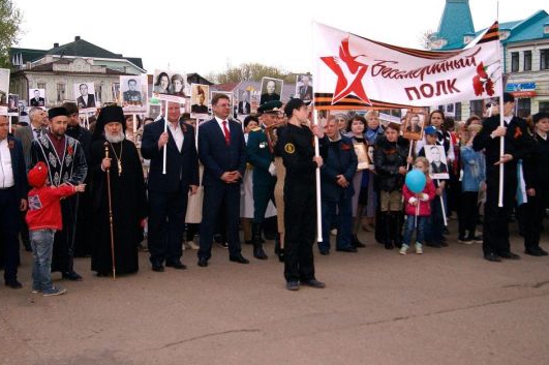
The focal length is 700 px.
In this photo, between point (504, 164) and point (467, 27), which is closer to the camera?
point (504, 164)

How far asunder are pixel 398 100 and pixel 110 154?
3.86 metres

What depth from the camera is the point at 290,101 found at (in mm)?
7675

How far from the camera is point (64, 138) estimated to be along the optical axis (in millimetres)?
8146

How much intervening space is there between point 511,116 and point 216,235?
192 inches

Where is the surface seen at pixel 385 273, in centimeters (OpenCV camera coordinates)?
(135, 111, 859)

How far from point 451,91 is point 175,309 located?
5.02m

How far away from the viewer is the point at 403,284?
7927mm

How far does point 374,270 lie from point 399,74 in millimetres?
2672

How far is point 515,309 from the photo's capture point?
685 centimetres

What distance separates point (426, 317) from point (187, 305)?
231 cm

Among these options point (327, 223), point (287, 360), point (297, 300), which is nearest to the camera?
point (287, 360)

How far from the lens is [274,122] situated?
33.2 ft

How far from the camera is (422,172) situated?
33.8ft

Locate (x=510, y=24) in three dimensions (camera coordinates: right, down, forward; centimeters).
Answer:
(2099, -1410, 6268)

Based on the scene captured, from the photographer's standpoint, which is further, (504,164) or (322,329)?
(504,164)

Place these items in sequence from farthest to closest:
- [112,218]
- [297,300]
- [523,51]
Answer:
[523,51]
[112,218]
[297,300]

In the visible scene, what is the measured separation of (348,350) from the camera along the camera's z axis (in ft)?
18.2

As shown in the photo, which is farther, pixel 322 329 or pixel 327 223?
pixel 327 223

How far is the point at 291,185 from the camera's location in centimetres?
765

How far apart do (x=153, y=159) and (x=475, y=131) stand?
18.9 feet

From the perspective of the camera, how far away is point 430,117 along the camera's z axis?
1167 centimetres

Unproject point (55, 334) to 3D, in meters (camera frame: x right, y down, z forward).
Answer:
(-1.90, 1.32, 5.98)
